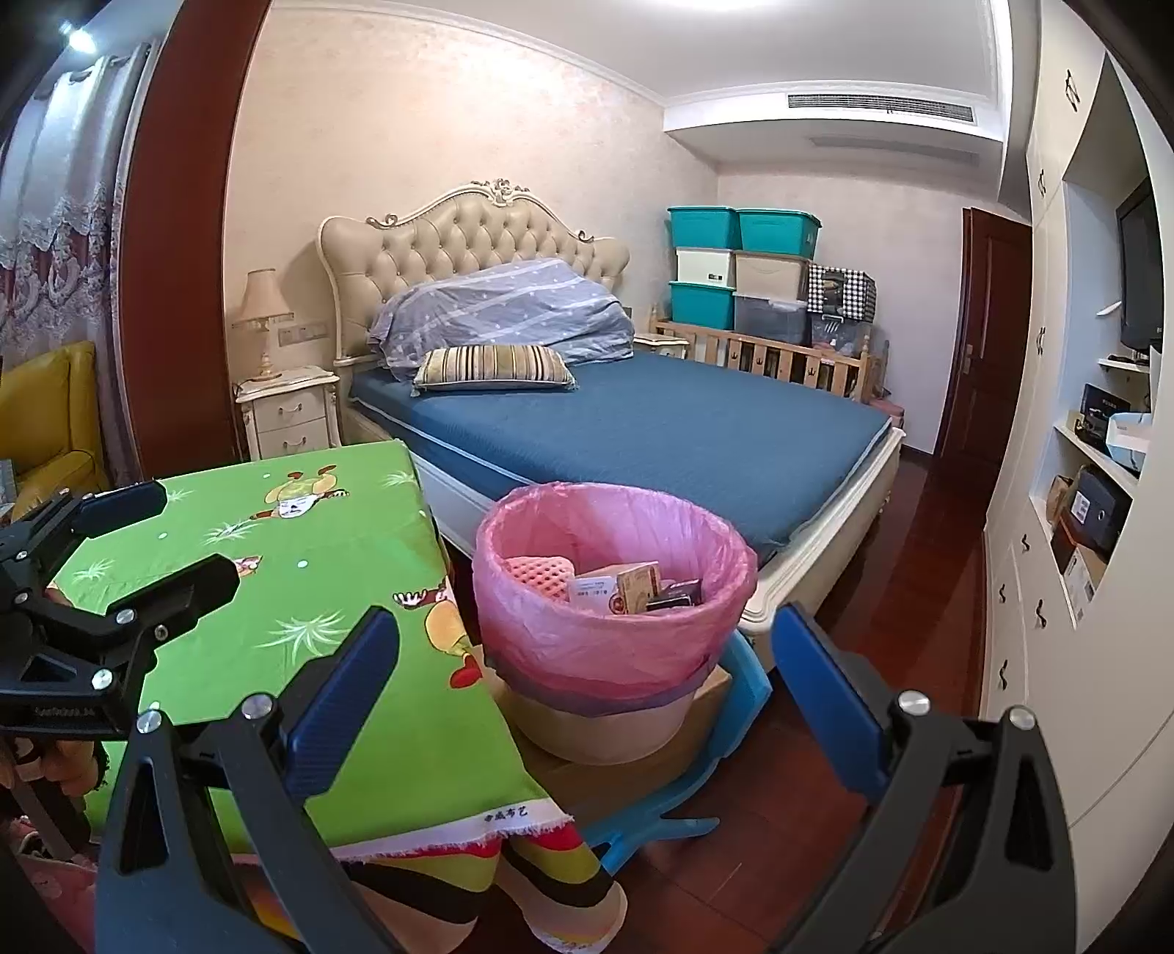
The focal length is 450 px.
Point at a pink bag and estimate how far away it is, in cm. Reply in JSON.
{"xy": [577, 660], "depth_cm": 30.1}
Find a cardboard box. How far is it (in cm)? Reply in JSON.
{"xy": [621, 588], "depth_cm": 37.1}
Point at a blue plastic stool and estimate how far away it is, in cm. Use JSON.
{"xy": [642, 823], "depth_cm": 52.3}
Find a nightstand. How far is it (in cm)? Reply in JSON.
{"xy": [291, 412], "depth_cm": 156.9}
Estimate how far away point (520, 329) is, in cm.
193.8
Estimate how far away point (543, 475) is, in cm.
100.7
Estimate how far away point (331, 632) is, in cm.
29.1
